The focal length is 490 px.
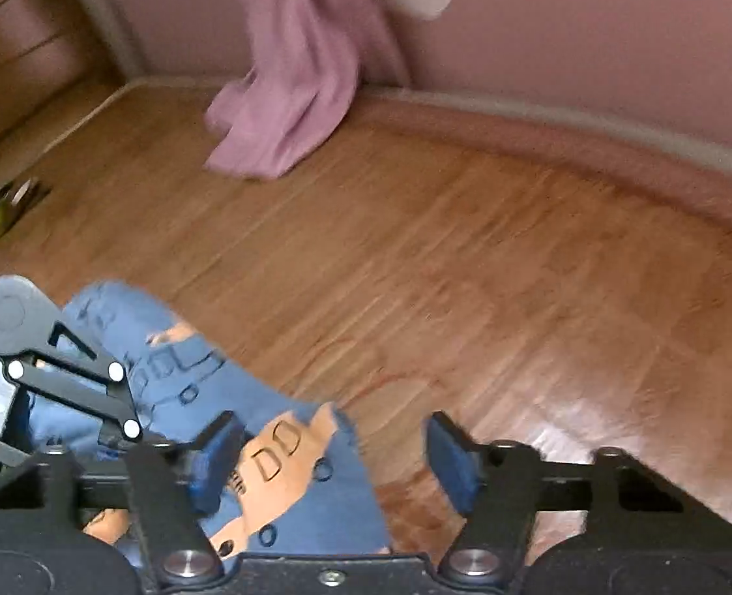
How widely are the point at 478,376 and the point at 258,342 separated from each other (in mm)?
139

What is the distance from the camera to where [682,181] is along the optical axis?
0.27m

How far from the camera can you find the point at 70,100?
1.11 metres

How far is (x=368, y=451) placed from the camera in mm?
222

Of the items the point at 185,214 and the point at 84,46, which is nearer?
the point at 185,214

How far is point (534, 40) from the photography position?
31.4 cm

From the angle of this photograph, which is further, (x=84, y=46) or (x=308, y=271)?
(x=84, y=46)

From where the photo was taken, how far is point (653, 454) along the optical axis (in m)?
0.17

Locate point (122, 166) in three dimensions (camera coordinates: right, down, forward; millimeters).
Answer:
(-369, -203, 668)

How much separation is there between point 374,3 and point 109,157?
0.56 m

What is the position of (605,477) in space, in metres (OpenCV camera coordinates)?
(0.044, 0.032, 0.078)

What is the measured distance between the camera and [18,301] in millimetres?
209

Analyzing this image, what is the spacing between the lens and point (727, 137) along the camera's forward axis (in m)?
0.24

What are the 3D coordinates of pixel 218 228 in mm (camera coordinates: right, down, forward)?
(-127, -61, 411)

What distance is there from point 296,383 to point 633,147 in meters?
0.28

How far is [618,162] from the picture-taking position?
0.30 meters

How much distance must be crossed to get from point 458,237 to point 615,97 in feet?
0.51

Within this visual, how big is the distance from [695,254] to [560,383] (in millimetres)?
110

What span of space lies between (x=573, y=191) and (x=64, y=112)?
1347 mm

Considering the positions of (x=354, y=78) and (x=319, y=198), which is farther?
(x=354, y=78)

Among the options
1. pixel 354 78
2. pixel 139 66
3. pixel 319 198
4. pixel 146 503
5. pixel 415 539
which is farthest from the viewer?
pixel 139 66

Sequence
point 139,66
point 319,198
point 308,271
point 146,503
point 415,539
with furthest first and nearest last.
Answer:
point 139,66 > point 319,198 > point 308,271 > point 415,539 > point 146,503

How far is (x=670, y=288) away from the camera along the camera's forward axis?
218 millimetres
